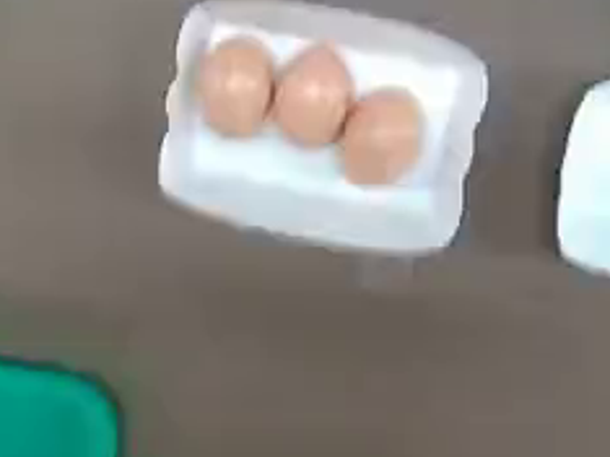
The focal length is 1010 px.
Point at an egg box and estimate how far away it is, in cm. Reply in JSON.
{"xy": [271, 185], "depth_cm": 57.5}
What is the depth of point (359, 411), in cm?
63.1
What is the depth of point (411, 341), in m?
0.619
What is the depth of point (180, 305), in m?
0.618
